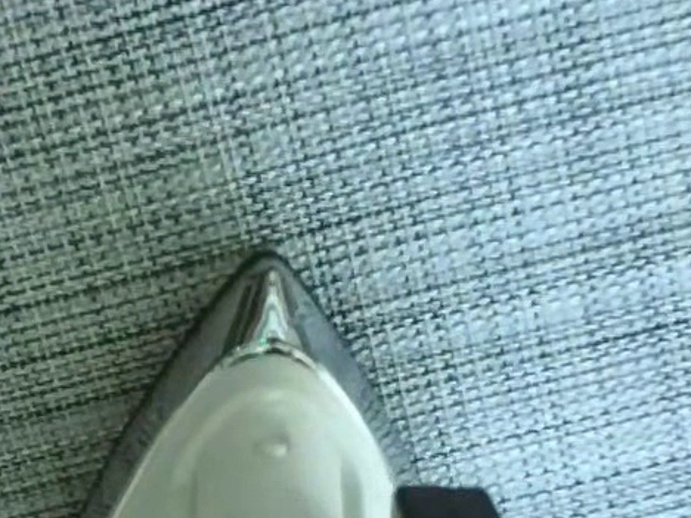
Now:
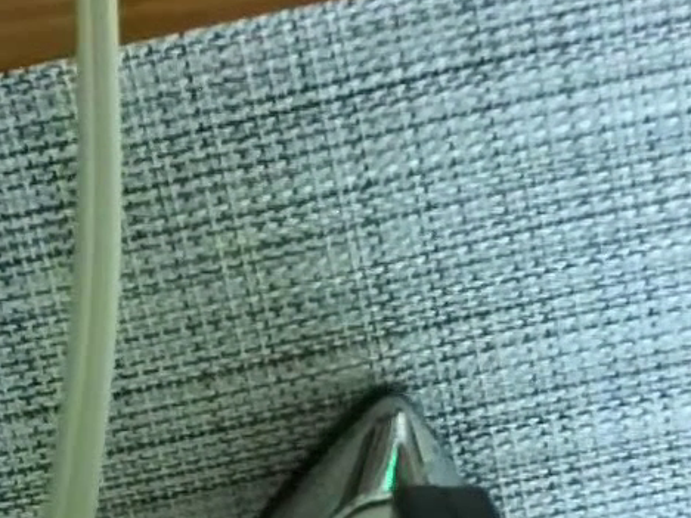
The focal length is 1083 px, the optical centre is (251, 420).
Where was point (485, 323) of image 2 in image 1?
[356, 228]
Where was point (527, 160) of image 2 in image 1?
[388, 66]
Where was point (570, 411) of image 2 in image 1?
[443, 310]
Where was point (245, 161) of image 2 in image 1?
[116, 77]
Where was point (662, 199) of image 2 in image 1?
[520, 101]
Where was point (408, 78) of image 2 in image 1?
out of view
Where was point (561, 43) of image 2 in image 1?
out of view
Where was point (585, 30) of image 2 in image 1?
out of view
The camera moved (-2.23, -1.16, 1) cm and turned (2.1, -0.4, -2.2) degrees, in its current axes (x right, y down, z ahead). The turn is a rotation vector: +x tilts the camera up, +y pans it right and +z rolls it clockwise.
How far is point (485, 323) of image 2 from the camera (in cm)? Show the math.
In image 1: (356, 228)
Lens distortion: small
With the camera's turn undone = (356, 228) rotated by (-2.1, 0.4, 2.2) degrees = (370, 273)
Disparity in x = 370 - 485 = -115 px
Pixels from centre = 370 - 251 = 119 px
Depth = (focal length * move right - pixels from centre * move ahead) / disparity = (1083 * (-2.23) - 119 * 1) / (-115) = (-2415.09 - 119) / (-115) = -2534.09 / (-115) = 22.0 cm
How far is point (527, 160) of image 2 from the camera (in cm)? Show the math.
In image 1: (388, 66)
Lens distortion: small
With the camera's turn undone = (388, 66) rotated by (-2.1, 0.4, 2.2) degrees = (407, 115)
Disparity in x = 407 - 527 = -120 px
Pixels from centre = 407 - 251 = 156 px
Depth = (focal length * move right - pixels from centre * move ahead) / disparity = (1083 * (-2.23) - 156 * 1) / (-120) = (-2415.09 - 156) / (-120) = -2571.09 / (-120) = 21.4 cm
